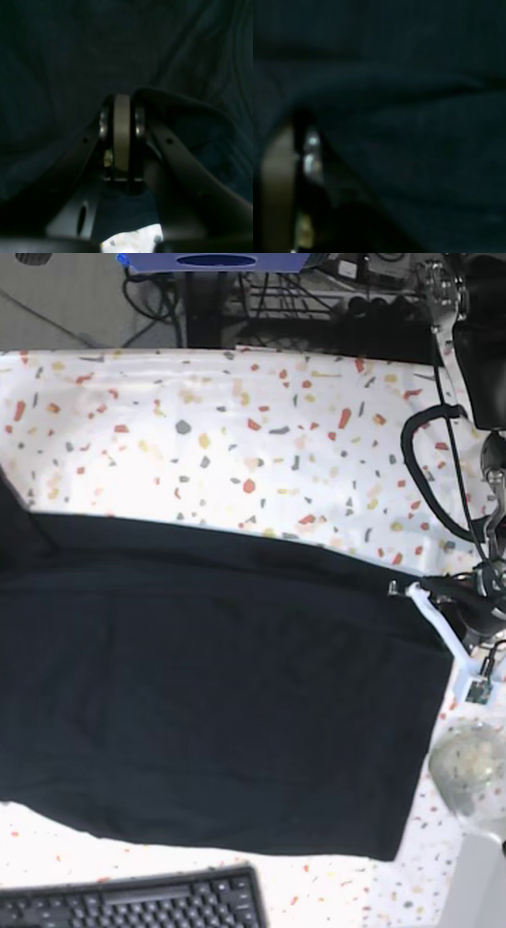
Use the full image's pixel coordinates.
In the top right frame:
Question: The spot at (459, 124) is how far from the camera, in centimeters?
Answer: 15.8

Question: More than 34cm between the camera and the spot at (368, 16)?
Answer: no

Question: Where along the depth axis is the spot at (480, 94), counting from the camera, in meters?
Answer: 0.160

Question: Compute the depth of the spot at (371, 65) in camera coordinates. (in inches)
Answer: 6.0

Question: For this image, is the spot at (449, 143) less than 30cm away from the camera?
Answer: yes

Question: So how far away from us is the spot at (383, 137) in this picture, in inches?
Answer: 6.0

